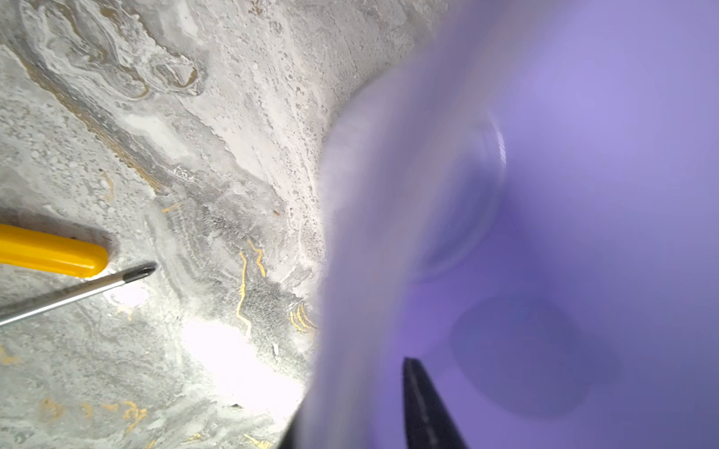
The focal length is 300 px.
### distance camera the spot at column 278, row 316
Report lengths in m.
0.219 metres.

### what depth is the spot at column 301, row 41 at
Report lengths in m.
0.176 metres.

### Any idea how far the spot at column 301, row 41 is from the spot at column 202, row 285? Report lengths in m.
0.153 metres.

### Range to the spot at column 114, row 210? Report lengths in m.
0.171 metres.

